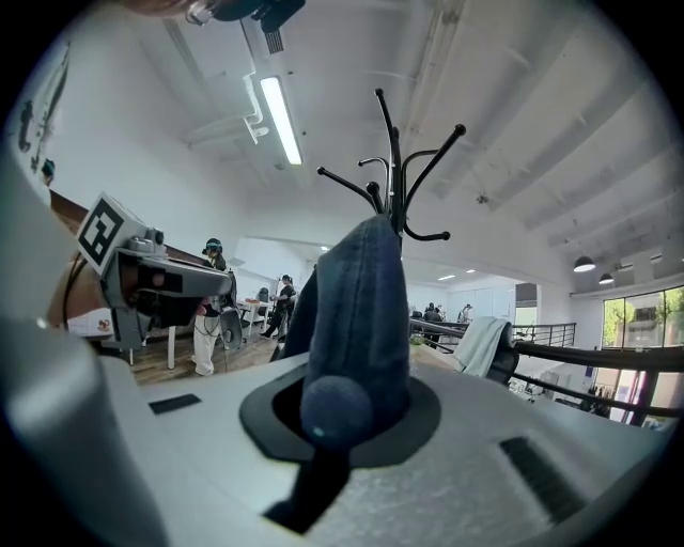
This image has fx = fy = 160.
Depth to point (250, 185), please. 2.94 meters
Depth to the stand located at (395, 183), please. 0.36 meters
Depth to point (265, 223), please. 3.13 meters
